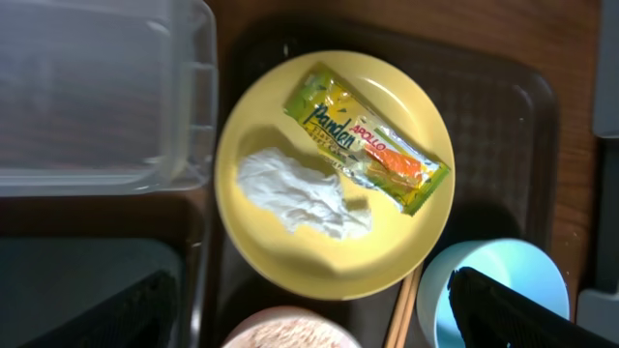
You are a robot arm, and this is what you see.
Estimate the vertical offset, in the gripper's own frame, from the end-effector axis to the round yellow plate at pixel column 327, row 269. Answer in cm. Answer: down 10.6 cm
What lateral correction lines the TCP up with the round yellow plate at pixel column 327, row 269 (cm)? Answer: right 1.3 cm
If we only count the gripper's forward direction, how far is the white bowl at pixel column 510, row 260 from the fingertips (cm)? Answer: 13.8 cm
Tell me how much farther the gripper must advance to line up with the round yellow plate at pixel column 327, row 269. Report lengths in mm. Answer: 121 mm
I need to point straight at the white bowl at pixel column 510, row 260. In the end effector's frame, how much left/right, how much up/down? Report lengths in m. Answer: right 0.171 m / down 0.112 m
